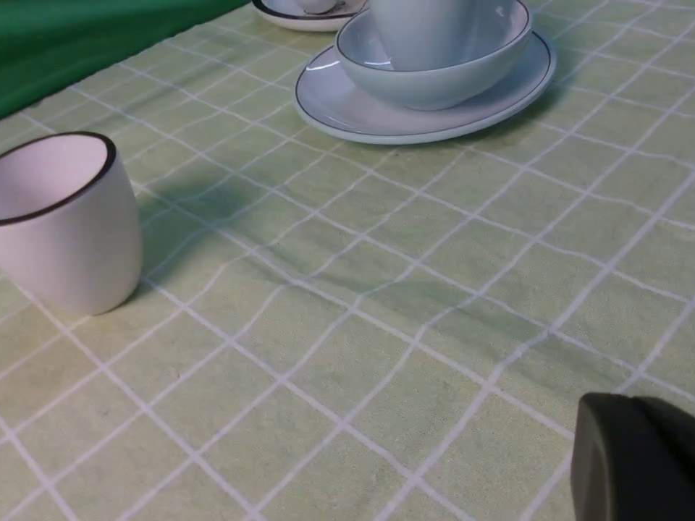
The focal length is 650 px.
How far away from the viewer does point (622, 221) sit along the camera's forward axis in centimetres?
32.9

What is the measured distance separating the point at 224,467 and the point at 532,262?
172 mm

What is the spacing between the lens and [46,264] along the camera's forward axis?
1.007ft

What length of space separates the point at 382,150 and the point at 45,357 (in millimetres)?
226

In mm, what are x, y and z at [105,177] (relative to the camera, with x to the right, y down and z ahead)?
(-110, -38, 306)

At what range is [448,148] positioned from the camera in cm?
40.5

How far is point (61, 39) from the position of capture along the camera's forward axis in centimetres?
56.9

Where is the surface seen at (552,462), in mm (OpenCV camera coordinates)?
(76, 75, 238)

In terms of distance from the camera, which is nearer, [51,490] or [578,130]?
[51,490]

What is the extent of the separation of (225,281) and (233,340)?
0.140 ft

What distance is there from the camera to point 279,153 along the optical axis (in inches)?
17.39

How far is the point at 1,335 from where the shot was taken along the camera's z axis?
1.156 ft

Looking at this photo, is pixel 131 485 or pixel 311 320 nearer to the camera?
pixel 131 485

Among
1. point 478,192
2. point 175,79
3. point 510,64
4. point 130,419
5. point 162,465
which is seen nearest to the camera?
point 162,465

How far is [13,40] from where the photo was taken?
54.5 cm

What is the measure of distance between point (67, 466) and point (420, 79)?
0.894 ft

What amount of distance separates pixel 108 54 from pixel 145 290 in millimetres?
326

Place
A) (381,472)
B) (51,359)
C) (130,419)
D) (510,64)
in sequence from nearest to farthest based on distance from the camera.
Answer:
1. (381,472)
2. (130,419)
3. (51,359)
4. (510,64)

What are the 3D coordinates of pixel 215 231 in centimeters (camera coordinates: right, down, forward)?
(-7.6, -1.7, 38.3)

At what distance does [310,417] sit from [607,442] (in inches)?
7.50

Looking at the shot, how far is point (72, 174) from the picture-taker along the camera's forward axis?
1.143 feet

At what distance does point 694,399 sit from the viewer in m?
0.247
